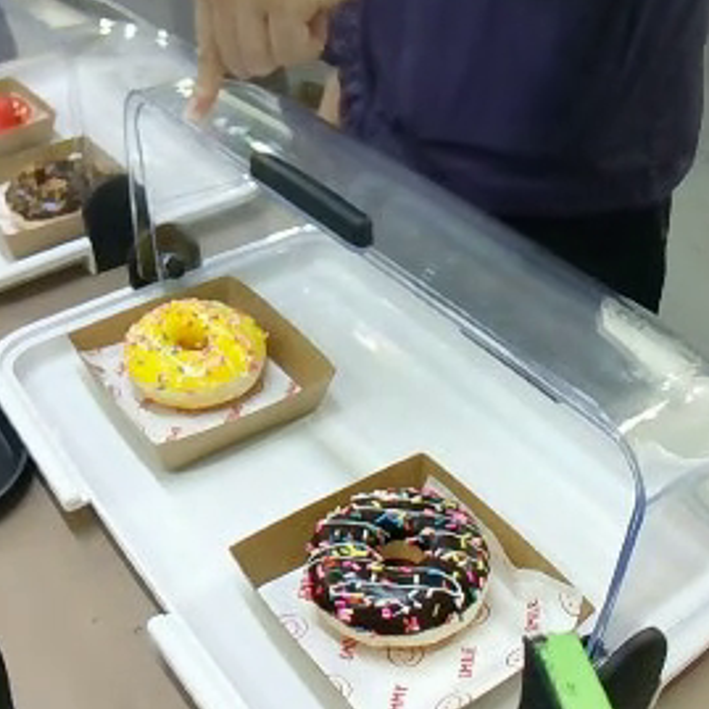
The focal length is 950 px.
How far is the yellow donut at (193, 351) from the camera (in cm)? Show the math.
True size ≈ 9.1 cm
Opposite edges: (125, 353), (264, 353)
Apparent size = 264 − 125 = 139 px
Depth = focal length × true size / apparent size = 950 × 9.1 / 139 = 62.2 cm
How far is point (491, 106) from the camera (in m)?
0.755
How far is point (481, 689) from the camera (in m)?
0.417
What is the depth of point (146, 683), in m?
0.454
